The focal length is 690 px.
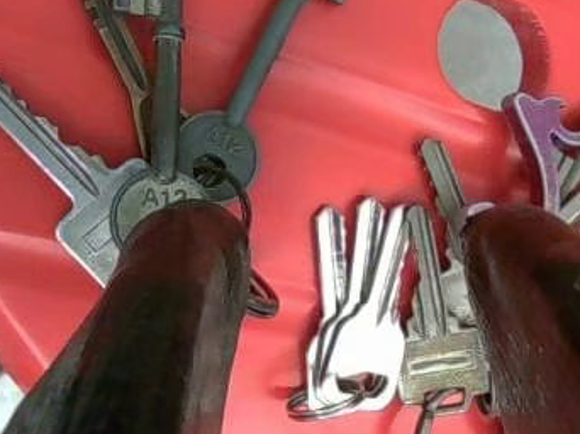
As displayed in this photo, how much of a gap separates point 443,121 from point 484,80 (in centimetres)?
1.4

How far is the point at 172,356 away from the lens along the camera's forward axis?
0.07 metres

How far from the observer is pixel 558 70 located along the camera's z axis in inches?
6.43

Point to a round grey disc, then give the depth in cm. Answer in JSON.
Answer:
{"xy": [482, 51], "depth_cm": 15.6}

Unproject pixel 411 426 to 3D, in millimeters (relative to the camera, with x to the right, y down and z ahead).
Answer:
(28, 48, 160)

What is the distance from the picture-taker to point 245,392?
0.483 ft

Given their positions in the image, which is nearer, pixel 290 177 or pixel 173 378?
pixel 173 378

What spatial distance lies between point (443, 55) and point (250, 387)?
8.4cm

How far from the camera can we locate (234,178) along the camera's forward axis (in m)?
0.14

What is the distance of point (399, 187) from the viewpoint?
0.15m

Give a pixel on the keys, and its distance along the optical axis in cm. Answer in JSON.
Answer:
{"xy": [372, 299], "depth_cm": 15.0}

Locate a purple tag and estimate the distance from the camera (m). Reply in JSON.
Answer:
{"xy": [568, 166], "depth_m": 0.164}

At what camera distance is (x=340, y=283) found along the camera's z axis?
0.484 ft

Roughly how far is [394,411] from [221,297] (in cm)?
9.0

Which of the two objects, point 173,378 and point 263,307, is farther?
point 263,307

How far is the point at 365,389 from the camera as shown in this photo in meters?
0.15

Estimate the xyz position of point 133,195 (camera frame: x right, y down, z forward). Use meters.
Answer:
(-0.030, -0.004, 0.132)

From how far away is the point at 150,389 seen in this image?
0.06 meters

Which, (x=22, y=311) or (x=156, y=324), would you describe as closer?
(x=156, y=324)
